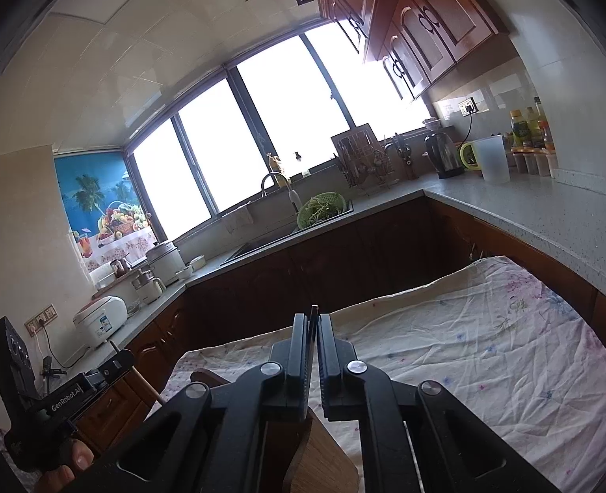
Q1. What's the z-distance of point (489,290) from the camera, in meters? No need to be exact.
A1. approximately 0.3 m

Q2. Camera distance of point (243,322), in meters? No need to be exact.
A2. approximately 1.4 m

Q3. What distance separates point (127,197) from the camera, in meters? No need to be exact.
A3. approximately 1.9 m

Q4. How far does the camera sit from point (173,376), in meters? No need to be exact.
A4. approximately 0.5 m

